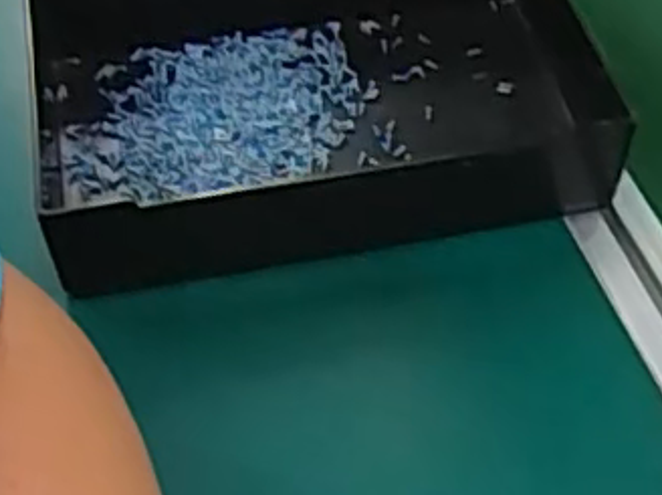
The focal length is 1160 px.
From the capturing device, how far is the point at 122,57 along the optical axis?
590 mm

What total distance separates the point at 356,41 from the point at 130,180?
0.486 feet

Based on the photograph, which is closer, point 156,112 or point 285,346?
point 285,346

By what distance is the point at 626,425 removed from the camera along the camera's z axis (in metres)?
0.477

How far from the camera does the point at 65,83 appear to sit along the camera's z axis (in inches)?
22.87

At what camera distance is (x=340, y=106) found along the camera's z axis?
1.851 feet

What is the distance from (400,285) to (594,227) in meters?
0.098

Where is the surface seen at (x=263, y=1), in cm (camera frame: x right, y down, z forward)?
(-3.4, -12.4, 58.7)

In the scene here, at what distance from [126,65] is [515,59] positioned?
0.198 metres

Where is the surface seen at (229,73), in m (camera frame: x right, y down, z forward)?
(-0.050, -0.086, 0.581)

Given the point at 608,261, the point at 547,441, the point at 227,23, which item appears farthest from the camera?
the point at 227,23

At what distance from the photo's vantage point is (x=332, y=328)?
19.59 inches

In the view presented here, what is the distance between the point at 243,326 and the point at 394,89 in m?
0.154

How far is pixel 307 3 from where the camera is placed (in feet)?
1.963

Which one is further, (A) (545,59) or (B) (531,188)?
(A) (545,59)

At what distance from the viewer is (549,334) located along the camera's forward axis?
0.496m

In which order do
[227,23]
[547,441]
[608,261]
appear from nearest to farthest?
[547,441] < [608,261] < [227,23]

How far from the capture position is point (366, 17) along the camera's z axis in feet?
2.000

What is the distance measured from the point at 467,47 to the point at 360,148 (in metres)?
0.087

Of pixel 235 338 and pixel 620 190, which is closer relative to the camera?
pixel 235 338

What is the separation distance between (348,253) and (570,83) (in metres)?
0.162

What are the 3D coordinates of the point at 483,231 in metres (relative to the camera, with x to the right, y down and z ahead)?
(0.069, -0.007, 0.525)

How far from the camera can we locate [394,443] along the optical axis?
48.7 centimetres
